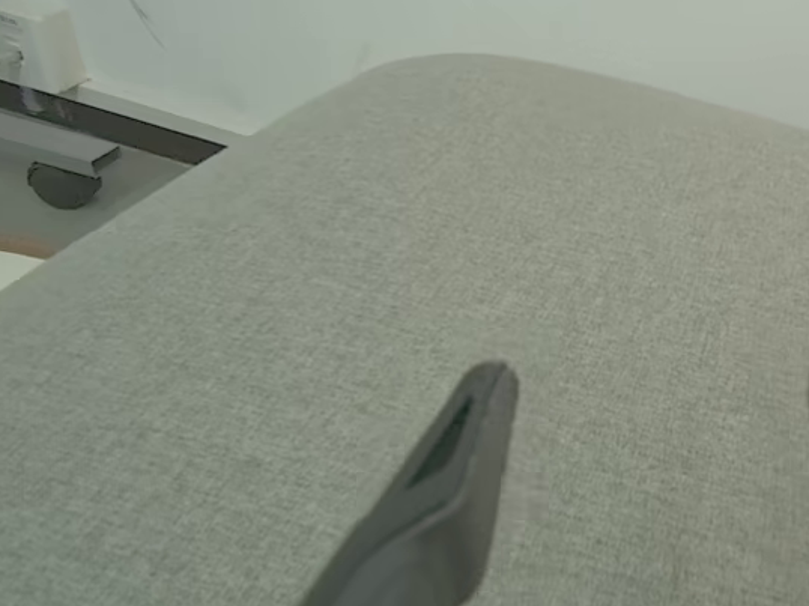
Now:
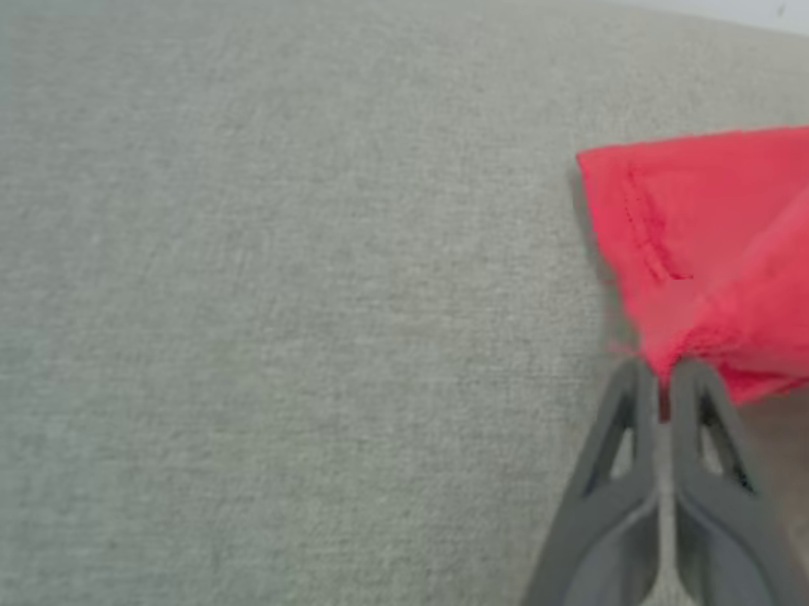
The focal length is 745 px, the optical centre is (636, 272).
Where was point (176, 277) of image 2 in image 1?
[653, 342]
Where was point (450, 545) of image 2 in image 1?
out of view
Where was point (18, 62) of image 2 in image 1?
[534, 154]
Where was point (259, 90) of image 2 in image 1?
[707, 205]
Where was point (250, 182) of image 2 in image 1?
[705, 278]
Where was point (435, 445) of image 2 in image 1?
out of view
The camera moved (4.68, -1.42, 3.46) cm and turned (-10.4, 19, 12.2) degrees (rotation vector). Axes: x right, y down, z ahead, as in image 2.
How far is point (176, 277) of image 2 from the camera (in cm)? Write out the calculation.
In image 1: (653, 342)
Lens distortion: small
Corrected for the turn = (653, 342) rotated by (10.4, -19, -12.2) degrees = (400, 228)
Parallax in x = 400 − 176 = 224 px
Pixels from centre = 400 − 636 = -236 px
Depth = (focal length × move right − pixels from centre × move ahead) ÷ parallax = (745 × 4.68 − (-236) × 3.46) ÷ 224 = (3486.6 − (-816.56)) ÷ 224 = 4303.16 ÷ 224 = 19.2 cm
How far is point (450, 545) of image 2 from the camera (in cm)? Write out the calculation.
In image 1: out of view, so can't triangulate
Depth ≈ 15.6 cm
